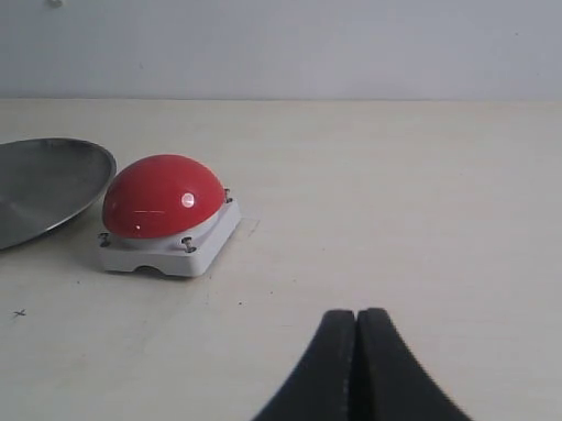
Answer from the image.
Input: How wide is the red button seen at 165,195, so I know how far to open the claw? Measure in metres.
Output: 0.086 metres or so.
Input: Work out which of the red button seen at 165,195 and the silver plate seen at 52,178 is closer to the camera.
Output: Closer: the red button
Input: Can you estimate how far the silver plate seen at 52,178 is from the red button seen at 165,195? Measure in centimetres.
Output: My estimate is 22.2 centimetres.
